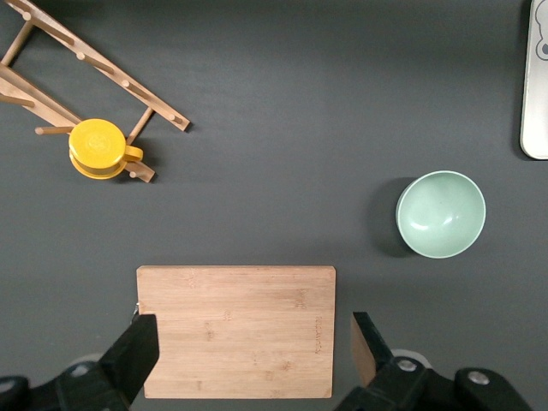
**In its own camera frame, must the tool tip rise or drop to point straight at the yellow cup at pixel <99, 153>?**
Up.

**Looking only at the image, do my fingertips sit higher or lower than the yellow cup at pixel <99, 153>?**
Lower.

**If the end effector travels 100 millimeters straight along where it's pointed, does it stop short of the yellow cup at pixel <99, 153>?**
Yes.

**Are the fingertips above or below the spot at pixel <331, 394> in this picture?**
Above.

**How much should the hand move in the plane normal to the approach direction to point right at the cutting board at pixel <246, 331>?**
42 millimeters to the left and 182 millimeters down.

